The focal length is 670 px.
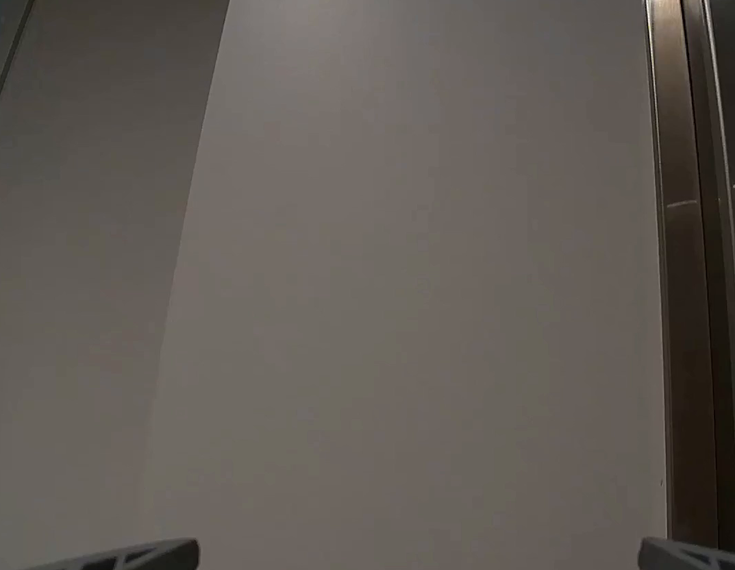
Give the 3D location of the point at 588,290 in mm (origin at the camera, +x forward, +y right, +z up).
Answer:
(357, 120, -1)

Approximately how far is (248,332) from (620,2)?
1.040 feet

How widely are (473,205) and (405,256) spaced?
0.164 feet

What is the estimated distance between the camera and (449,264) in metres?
0.375

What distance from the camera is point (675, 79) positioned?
37.9 cm

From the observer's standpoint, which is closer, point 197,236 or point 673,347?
point 673,347

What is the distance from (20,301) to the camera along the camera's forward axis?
2.420ft

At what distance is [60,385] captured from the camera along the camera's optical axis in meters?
0.690

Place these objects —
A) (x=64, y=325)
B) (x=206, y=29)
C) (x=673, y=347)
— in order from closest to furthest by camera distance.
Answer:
(x=673, y=347)
(x=64, y=325)
(x=206, y=29)

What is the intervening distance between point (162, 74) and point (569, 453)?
0.699 meters

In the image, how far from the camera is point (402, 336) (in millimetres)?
362

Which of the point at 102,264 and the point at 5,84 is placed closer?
the point at 102,264

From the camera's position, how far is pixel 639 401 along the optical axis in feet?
1.081

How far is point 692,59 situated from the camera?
36.6cm

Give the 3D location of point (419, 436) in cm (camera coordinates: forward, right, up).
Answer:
(34.0, 2.7, -7.7)

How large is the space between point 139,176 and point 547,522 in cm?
62.5

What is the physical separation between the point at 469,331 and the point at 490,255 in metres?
0.047

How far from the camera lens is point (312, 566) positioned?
0.323 metres

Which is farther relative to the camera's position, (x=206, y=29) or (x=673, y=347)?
(x=206, y=29)

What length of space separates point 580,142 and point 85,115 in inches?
25.39

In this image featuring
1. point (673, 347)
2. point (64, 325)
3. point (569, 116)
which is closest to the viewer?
point (673, 347)

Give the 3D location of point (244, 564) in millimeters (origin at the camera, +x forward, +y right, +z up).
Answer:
(329, -65, -142)

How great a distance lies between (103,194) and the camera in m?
0.770
